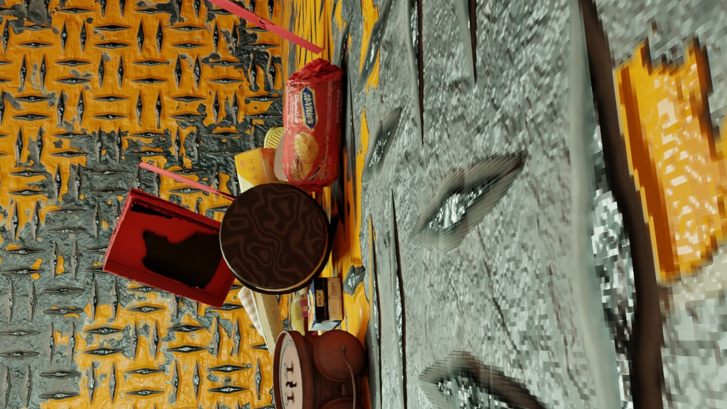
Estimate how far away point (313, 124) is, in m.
0.754
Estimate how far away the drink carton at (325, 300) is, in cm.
88.0
